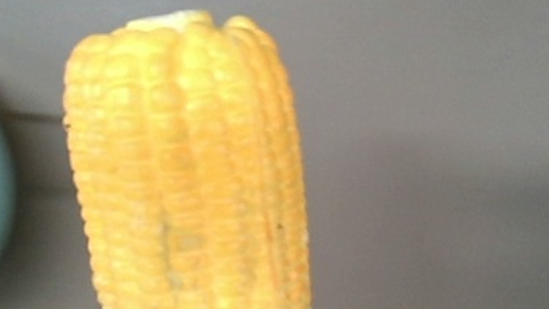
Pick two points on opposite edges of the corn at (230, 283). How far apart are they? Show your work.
Physical span ≈ 4.7 cm
Edge pixels: (101, 305), (308, 271)
Span in the image = √((308 - 101)² + (305 - 271)²) = 210 px
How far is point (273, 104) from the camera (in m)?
0.128
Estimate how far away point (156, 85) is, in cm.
11.6
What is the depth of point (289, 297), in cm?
13.8
